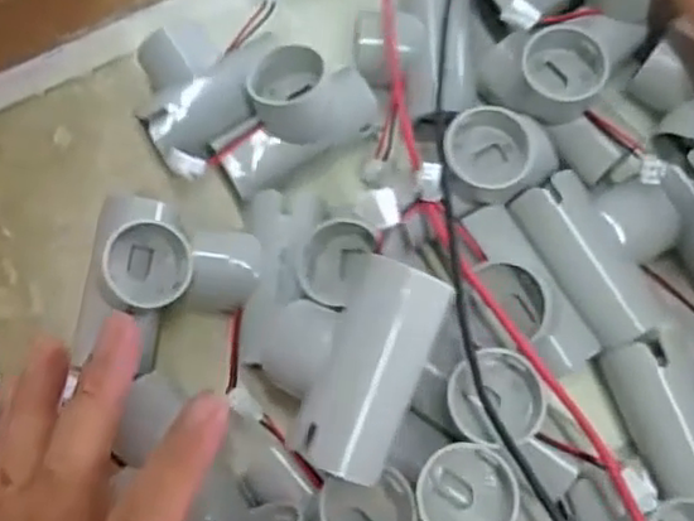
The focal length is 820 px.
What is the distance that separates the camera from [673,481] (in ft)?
1.09

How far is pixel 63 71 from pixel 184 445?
219 mm

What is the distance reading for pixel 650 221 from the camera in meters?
0.35

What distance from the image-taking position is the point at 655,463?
336 mm

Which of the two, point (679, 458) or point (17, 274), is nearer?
point (679, 458)

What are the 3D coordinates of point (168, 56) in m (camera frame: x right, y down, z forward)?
(-0.083, -0.095, 0.372)

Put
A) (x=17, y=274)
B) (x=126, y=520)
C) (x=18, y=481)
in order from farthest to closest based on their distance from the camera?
(x=17, y=274) → (x=18, y=481) → (x=126, y=520)

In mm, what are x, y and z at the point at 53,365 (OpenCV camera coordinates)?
(-106, 38, 297)

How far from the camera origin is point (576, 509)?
0.32 meters

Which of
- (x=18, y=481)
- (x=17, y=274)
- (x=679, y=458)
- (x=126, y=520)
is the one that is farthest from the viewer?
(x=17, y=274)

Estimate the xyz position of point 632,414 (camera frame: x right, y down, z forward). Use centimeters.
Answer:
(11.6, 6.2, 34.1)

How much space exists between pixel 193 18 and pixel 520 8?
0.16 meters

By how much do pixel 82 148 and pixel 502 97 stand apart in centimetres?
20.0

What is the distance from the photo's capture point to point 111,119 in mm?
389

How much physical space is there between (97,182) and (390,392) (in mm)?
183

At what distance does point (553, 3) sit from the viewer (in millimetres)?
379

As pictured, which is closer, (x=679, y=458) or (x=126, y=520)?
(x=126, y=520)

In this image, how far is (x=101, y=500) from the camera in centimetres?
28.0

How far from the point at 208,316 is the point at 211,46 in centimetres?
12.7

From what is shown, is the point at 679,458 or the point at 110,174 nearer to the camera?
the point at 679,458

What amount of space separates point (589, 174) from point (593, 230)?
0.02 meters

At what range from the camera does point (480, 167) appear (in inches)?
13.56

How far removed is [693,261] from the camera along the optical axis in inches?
14.04
